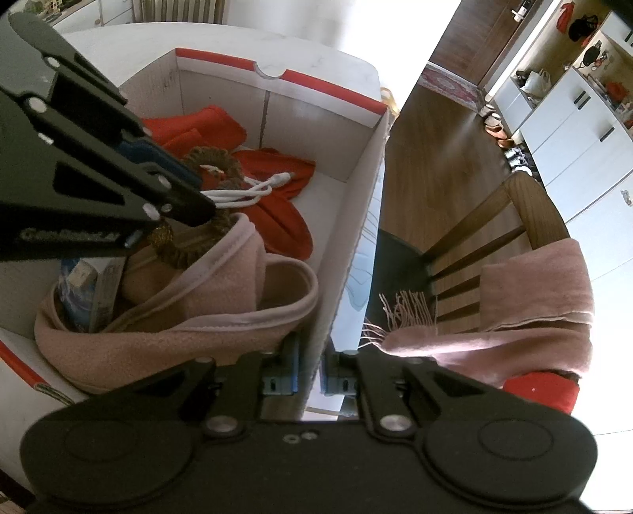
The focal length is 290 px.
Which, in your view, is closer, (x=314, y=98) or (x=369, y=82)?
(x=314, y=98)

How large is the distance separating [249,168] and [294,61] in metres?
0.245

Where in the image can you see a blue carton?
(85, 284)

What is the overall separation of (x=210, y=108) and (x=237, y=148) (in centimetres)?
5.6

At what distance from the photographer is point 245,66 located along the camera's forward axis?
20.9cm

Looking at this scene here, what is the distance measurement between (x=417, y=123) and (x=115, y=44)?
1711 mm

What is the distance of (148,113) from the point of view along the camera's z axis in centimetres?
22.9

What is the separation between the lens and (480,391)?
0.199 feet

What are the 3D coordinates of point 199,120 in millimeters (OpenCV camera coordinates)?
(-104, -115, 223)

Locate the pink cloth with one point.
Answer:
(189, 324)

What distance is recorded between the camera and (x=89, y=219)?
7.8 cm

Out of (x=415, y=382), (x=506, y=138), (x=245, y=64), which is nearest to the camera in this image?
(x=415, y=382)

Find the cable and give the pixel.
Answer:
(241, 194)

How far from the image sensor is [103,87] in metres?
0.100

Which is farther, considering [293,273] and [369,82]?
[369,82]

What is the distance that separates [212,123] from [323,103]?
9.9 cm

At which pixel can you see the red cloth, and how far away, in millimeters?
(276, 205), 225 millimeters

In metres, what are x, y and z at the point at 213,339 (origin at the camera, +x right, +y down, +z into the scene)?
(-0.042, 0.034, 0.108)

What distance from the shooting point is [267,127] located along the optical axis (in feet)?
0.848

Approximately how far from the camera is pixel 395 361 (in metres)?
0.083

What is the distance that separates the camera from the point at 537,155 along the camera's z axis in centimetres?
170.8
